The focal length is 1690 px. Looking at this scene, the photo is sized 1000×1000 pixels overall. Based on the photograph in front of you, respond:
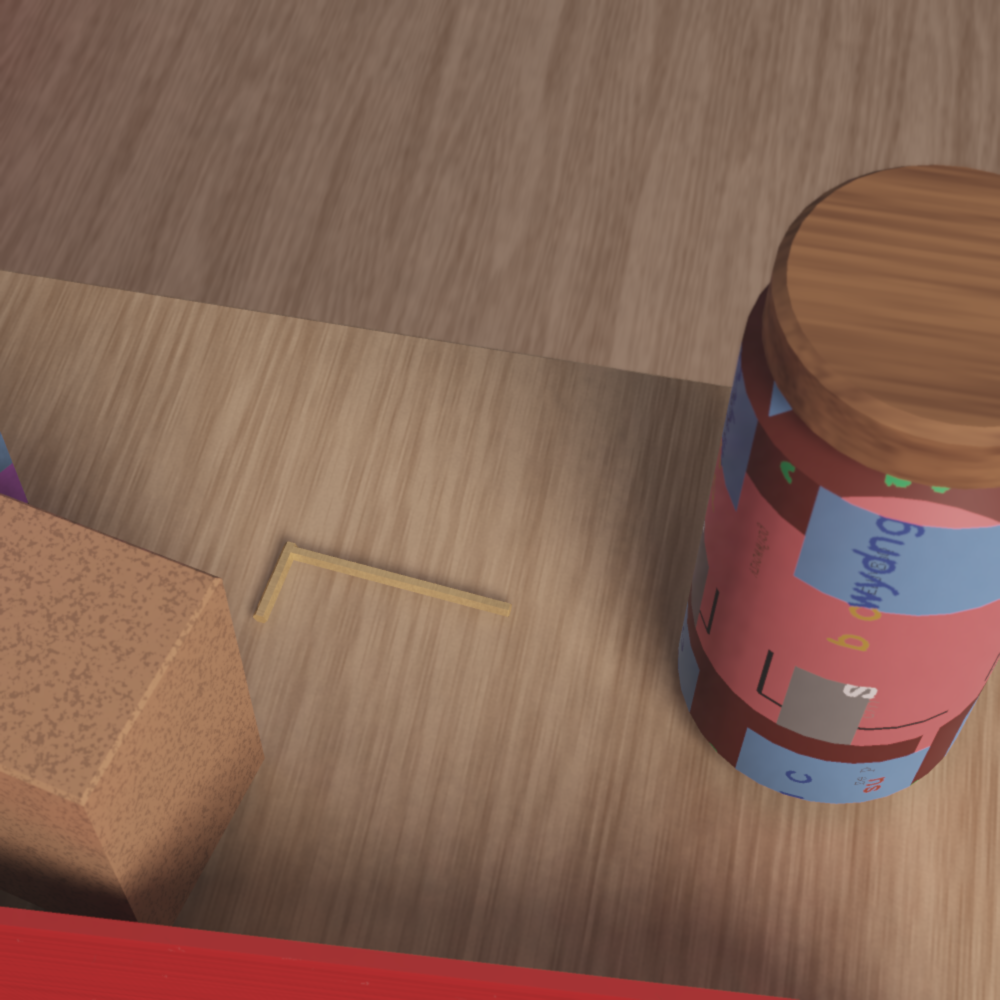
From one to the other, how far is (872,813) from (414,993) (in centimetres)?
11.1

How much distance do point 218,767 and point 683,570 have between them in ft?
0.381

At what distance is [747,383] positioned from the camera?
0.273 m

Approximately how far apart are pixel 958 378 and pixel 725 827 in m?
0.132

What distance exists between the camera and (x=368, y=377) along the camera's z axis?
411 millimetres

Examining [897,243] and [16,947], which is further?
[16,947]

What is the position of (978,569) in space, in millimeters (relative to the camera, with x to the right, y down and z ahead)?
(76, 11, 270)

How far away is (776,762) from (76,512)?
16.8 centimetres

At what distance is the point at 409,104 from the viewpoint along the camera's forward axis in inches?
67.22

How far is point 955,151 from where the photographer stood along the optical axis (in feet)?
5.512

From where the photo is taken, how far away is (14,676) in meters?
0.282

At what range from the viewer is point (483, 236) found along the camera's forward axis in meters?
1.609

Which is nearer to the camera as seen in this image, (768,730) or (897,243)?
(897,243)

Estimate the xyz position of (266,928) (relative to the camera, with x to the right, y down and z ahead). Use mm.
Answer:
(-46, 85, 334)

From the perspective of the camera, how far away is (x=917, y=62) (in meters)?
1.751

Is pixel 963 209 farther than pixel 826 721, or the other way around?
pixel 826 721

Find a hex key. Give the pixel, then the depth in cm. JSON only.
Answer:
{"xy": [368, 574], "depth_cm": 37.7}

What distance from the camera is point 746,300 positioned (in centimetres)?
156.8
